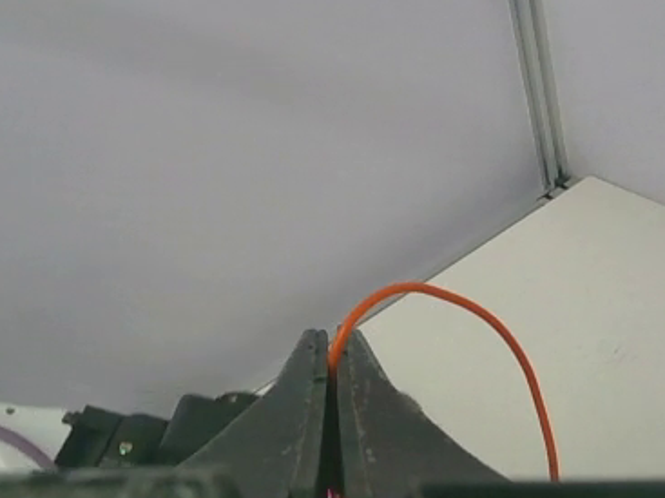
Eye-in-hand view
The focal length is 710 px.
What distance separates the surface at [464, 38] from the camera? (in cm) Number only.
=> 90.7
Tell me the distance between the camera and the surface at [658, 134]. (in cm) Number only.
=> 85.1
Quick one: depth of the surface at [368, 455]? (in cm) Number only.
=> 8.2
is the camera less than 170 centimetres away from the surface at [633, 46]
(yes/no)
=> Yes.
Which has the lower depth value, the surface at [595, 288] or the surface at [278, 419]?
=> surface at [278, 419]
